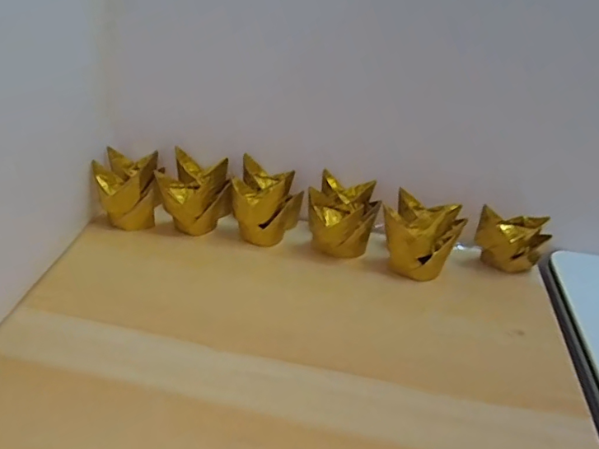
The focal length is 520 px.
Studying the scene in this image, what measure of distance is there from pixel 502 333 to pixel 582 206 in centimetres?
29.5

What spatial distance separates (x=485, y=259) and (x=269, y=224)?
21.9cm

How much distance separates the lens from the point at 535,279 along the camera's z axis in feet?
1.711

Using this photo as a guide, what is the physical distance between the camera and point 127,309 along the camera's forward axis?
0.431m

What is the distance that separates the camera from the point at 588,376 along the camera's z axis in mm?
421

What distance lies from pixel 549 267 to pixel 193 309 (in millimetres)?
351

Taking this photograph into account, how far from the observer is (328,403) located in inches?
14.66

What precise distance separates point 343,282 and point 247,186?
0.462ft

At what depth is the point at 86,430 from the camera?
1.089 feet

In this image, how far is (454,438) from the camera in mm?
362

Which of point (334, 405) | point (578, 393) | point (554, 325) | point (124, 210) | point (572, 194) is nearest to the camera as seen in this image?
point (334, 405)

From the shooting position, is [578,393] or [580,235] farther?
[580,235]

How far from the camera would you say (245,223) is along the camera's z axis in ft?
1.706

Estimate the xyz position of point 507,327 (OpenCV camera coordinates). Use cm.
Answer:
(17.5, 8.8, 45.7)

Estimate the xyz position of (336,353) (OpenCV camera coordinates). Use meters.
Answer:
(0.030, 0.106, 0.430)

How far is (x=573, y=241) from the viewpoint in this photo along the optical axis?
692 mm

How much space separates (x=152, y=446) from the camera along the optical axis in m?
0.328

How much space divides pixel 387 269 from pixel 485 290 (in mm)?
90

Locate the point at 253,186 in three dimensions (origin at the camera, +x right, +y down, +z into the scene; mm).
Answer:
(-49, -40, 540)

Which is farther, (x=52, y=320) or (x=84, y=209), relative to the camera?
(x=84, y=209)

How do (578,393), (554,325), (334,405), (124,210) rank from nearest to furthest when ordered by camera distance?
(334,405), (578,393), (554,325), (124,210)

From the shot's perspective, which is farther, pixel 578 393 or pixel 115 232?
pixel 115 232

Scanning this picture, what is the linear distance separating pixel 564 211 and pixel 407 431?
0.441 meters
